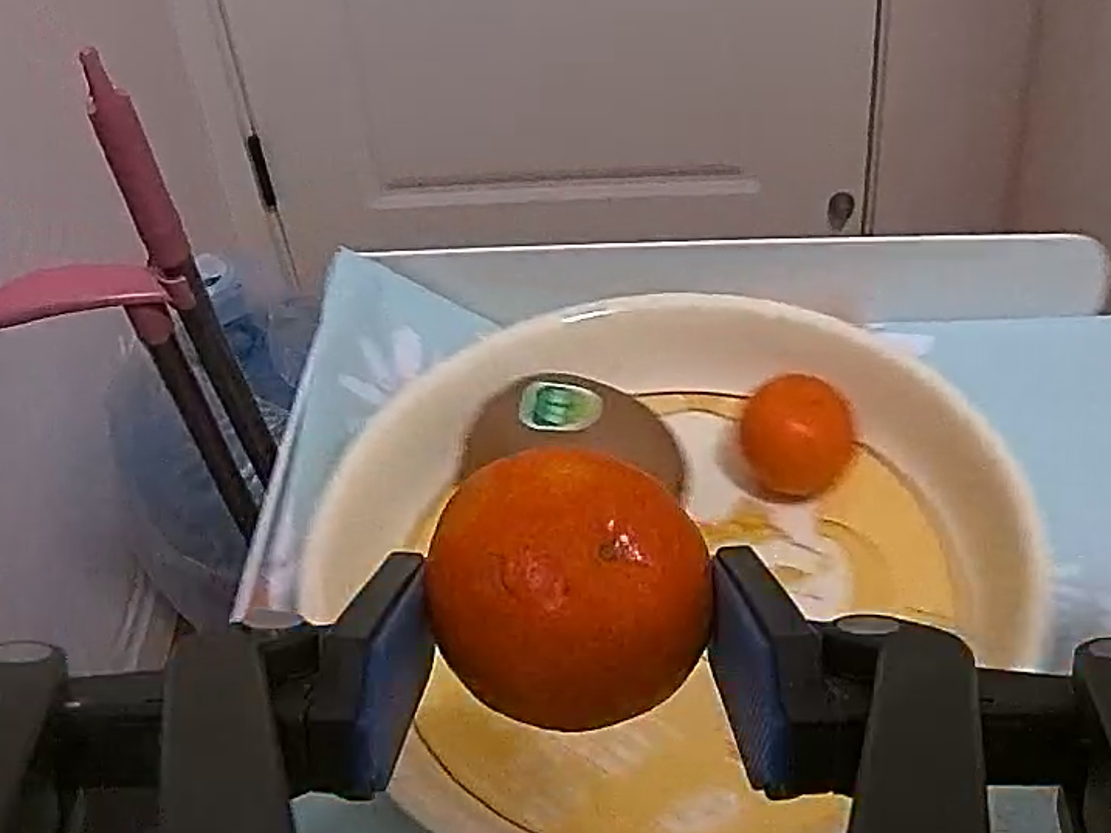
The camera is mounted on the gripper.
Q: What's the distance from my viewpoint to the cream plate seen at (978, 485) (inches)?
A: 12.6 in
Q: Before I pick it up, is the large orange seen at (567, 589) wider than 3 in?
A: no
